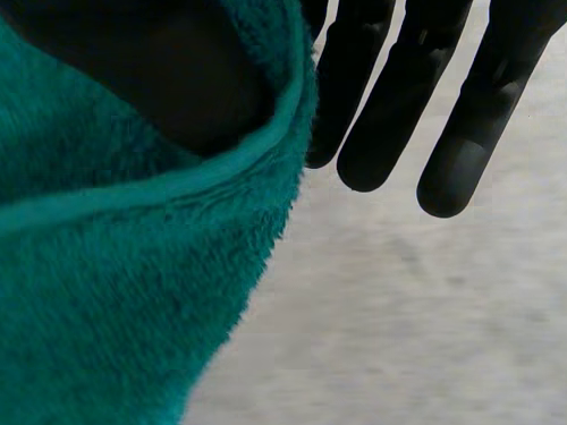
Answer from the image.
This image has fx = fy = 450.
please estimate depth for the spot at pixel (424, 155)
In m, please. The camera sees the spot at pixel (424, 155) at a depth of 0.597 metres.
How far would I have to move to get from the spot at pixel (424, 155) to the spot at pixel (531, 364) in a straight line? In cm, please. The real-world distance between the spot at pixel (424, 155) and the spot at pixel (531, 364) is approximately 29.3 centimetres.
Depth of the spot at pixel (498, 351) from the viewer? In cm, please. From where the picture was taken, the spot at pixel (498, 351) is about 53.8 centimetres away.
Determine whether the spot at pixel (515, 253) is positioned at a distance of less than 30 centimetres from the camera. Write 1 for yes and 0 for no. 0
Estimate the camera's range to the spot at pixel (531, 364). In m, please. In this image, the depth of the spot at pixel (531, 364) is roughly 0.532 metres.
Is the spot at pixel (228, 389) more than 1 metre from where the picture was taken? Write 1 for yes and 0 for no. 0
